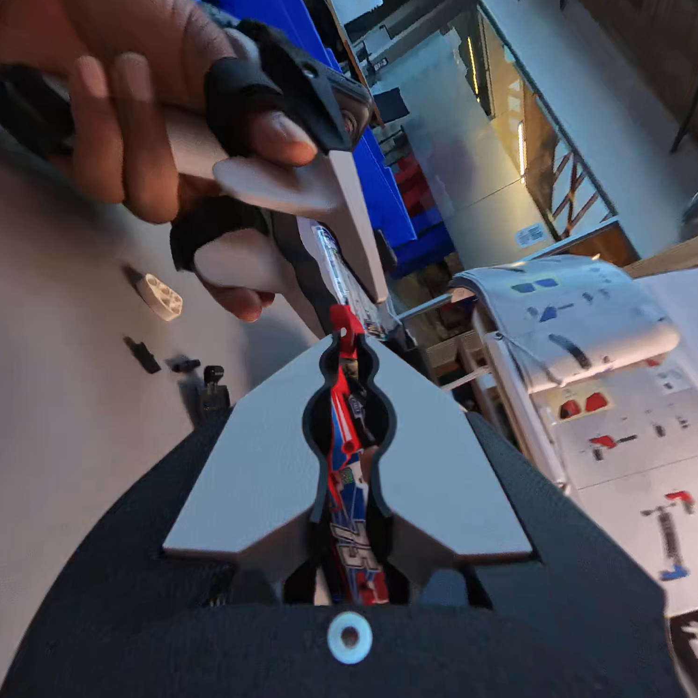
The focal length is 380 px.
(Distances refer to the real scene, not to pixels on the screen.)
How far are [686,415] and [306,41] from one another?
2.222 ft

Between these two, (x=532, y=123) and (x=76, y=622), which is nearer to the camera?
(x=76, y=622)

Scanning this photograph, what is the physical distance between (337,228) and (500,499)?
12.5 cm

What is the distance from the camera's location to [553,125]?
4.433m

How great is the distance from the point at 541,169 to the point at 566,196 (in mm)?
475

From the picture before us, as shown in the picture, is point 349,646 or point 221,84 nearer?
point 349,646

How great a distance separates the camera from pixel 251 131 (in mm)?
149

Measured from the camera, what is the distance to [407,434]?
0.284ft

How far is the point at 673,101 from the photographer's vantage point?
3.775 metres

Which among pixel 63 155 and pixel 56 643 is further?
pixel 63 155

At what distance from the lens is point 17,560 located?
11.2cm

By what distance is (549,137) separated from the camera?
4460 mm

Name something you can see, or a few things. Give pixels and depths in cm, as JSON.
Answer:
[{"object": "open instruction booklet", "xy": [633, 386], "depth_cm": 44.8}]

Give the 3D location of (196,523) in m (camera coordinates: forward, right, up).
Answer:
(0.066, -0.028, -0.032)

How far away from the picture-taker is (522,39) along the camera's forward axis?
189.19 inches

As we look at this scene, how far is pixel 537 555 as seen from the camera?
6.1cm

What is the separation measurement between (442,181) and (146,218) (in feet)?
17.312

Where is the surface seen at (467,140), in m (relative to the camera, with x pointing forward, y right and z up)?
(4.870, 1.476, 2.564)
